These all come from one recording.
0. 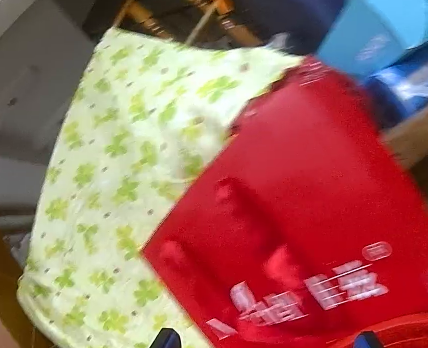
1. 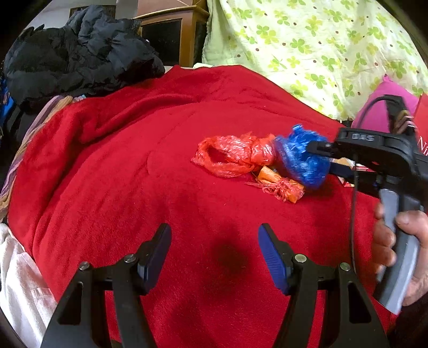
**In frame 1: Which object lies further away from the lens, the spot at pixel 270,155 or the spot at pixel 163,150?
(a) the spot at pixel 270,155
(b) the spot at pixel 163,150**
b

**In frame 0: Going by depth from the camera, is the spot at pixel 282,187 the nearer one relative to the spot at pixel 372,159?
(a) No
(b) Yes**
a

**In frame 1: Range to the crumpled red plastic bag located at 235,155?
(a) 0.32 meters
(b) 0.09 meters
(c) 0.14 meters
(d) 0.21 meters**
d

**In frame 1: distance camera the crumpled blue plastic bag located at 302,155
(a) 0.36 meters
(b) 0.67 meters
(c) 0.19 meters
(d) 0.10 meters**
c

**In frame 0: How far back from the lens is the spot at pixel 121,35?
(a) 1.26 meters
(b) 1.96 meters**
a

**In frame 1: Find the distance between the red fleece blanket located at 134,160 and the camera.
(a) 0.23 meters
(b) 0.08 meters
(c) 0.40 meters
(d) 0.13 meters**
a

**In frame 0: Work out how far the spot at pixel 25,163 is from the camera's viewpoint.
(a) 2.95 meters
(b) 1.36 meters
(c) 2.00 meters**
a

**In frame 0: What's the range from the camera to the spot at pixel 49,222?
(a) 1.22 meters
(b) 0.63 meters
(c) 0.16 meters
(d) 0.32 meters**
a

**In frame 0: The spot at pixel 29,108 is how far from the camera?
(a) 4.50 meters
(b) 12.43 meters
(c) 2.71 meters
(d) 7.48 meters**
c

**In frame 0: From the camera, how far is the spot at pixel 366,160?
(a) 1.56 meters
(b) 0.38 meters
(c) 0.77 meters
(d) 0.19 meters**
d

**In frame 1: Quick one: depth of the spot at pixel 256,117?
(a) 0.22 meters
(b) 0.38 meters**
b

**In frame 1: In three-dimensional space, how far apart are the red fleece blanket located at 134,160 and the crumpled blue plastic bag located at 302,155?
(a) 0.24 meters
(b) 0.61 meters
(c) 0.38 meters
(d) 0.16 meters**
a

